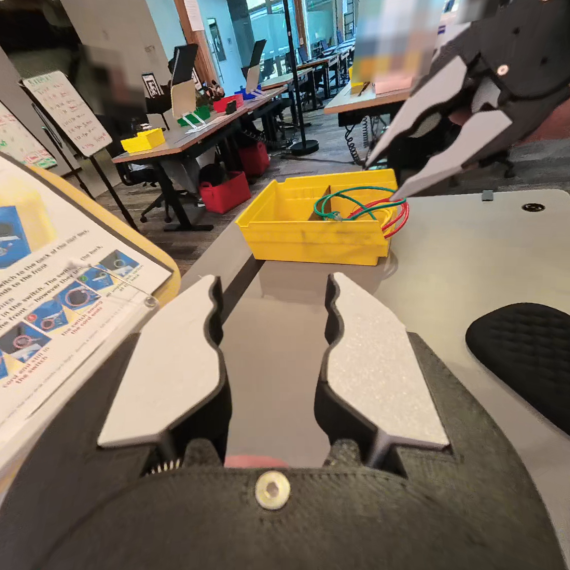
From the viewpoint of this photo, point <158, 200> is 307 cm away.
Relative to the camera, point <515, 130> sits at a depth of 23 cm.
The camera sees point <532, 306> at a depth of 37 cm.
